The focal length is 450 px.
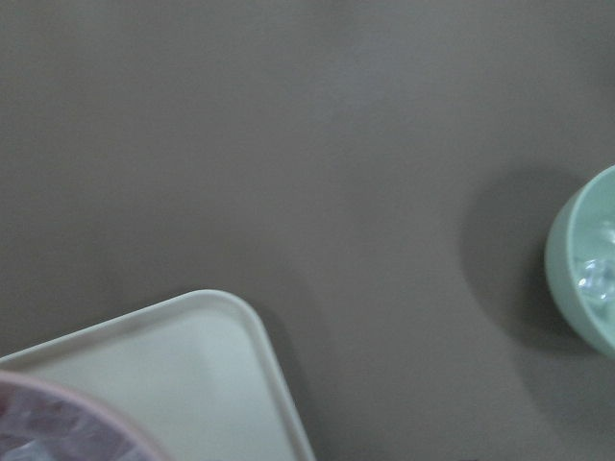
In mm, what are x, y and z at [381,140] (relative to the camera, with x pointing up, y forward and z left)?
(66, 319, -52)

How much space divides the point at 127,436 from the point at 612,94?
0.407m

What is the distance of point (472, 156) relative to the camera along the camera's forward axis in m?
0.326

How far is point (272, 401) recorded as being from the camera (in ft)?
0.887

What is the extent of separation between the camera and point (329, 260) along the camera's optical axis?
0.296 metres

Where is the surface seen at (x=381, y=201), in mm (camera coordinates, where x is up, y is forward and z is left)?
(22, 310, -51)

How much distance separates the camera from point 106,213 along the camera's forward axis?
0.285 meters

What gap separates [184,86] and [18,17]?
0.122m

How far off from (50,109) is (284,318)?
0.207m

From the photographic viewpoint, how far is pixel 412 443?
0.915ft

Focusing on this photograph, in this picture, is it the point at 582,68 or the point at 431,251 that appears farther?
the point at 582,68

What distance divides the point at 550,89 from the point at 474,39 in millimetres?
71

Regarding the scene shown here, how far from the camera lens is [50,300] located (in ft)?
0.885

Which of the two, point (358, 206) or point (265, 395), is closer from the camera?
point (265, 395)

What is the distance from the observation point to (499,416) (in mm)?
289

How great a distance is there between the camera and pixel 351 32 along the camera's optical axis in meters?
0.335

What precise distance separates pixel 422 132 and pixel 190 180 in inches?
6.60

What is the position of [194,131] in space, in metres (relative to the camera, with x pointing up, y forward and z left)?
(0.069, 0.303, 0.077)

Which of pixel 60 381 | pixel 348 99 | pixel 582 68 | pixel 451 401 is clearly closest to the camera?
pixel 60 381

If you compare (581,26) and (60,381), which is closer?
(60,381)

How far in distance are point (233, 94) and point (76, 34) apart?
115mm

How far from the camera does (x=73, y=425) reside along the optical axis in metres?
0.207

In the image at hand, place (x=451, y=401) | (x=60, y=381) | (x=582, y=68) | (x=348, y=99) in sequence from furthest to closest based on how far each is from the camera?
1. (x=582, y=68)
2. (x=348, y=99)
3. (x=451, y=401)
4. (x=60, y=381)
